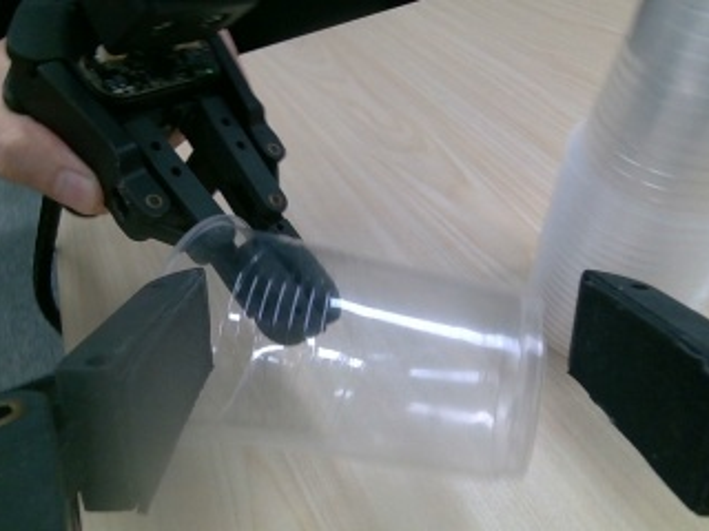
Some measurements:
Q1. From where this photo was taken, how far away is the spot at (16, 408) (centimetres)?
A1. about 6.0 centimetres

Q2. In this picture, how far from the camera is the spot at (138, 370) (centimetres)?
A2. about 6.7 centimetres

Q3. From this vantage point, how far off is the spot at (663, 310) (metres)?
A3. about 0.081 metres

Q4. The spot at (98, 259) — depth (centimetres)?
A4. about 29.7 centimetres

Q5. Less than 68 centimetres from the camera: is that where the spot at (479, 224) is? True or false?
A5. true

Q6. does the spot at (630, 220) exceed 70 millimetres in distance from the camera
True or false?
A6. true

